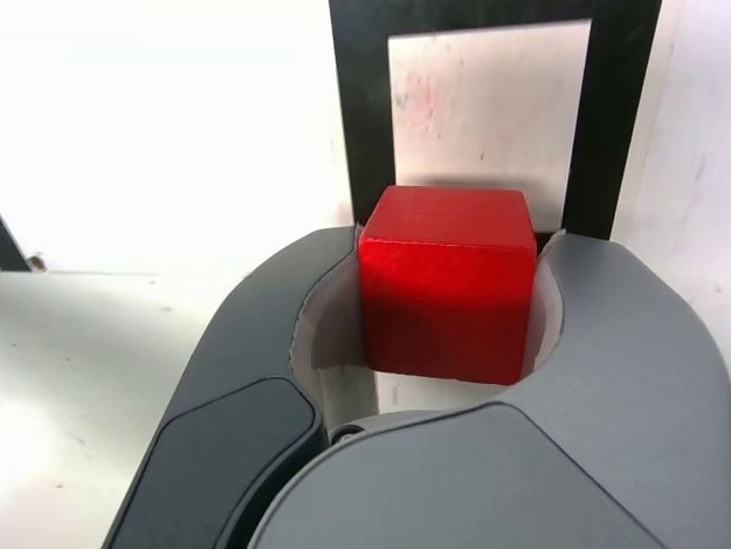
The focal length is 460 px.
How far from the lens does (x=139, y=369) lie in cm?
25.7

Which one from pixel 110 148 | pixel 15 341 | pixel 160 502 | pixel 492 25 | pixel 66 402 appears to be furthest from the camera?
pixel 66 402

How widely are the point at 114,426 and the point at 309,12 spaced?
0.276 meters

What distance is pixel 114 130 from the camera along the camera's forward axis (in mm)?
179

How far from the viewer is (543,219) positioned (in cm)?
17.1

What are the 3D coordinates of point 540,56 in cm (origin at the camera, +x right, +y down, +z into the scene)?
(5.5, -6.8, 14.2)

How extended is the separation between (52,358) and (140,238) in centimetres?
12.0

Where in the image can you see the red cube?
[446, 282]

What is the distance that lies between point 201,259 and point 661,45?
7.41 inches

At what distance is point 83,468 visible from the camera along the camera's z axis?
33.0cm

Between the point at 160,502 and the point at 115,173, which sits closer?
the point at 160,502

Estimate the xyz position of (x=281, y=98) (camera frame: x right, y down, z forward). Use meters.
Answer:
(-0.030, -0.063, 0.162)

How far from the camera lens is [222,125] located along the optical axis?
171 millimetres

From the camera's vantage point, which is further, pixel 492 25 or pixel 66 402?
pixel 66 402

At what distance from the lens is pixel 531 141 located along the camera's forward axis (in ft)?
0.513

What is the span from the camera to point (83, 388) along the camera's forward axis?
276 mm

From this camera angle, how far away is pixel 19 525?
40.4 cm

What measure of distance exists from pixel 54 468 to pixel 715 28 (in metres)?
0.448
